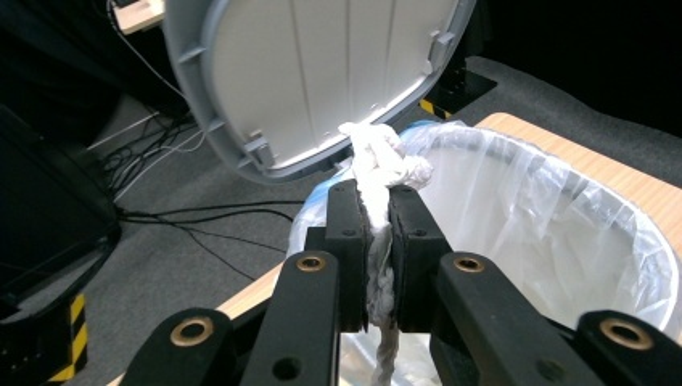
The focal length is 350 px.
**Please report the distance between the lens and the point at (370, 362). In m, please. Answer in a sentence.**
The camera is 0.184 m from the point at (370, 362).

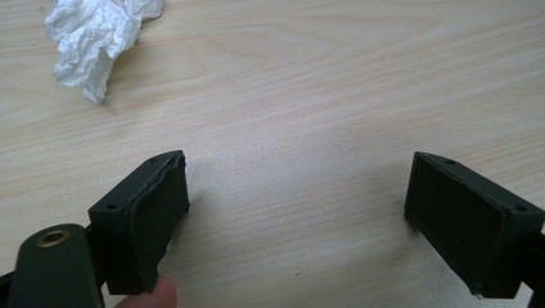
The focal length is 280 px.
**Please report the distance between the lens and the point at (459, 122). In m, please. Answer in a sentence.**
The camera is 0.121 m from the point at (459, 122).

